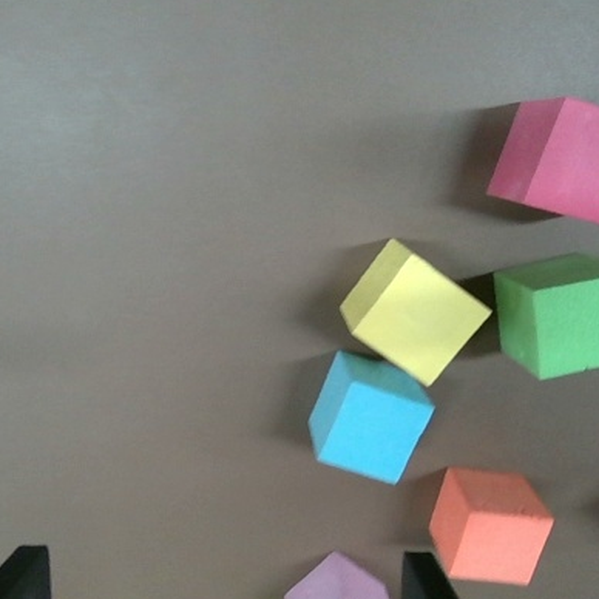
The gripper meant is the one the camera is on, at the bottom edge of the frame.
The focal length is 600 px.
> How far ahead of your fingertips is the light blue block @ (x=371, y=414), counting only the way the gripper faces (inches)? No need to be exact. Reply in plain English.
Around 9in forward.
> What movement along the gripper's own three axes takes its tips to the pink block @ (x=576, y=155) (inches)? No need to be exact. Reply in plain English.
Move the gripper 7in right, 6in up and 7in forward.
> Must the jaws be moved left so they line up with the light blue block @ (x=371, y=414)? (Y/N)
N
> Would moving the gripper 4.5in in its pointing direction leave it still before the orange block @ (x=491, y=522)? (Y/N)
Y
> Which way should I jog the tool to line it up with the orange block @ (x=491, y=522), left or right? Reply in plain English.
Right.
